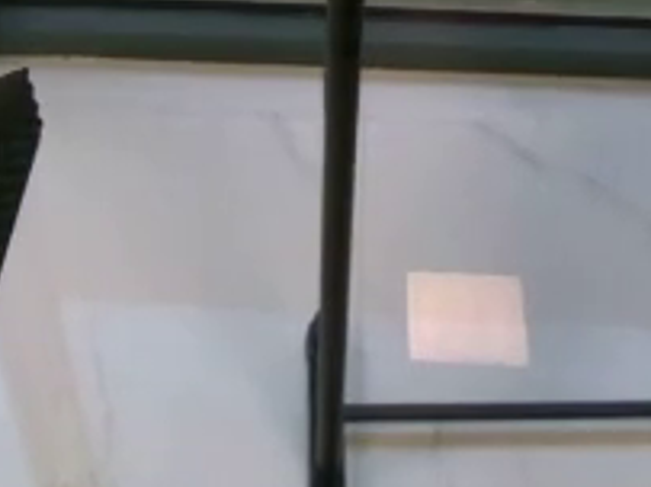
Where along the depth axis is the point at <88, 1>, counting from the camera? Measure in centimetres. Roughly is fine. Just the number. 152
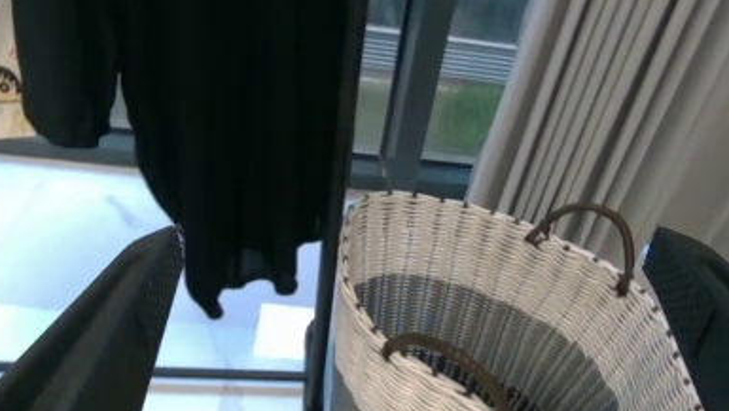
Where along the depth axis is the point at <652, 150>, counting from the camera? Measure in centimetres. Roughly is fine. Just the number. 129
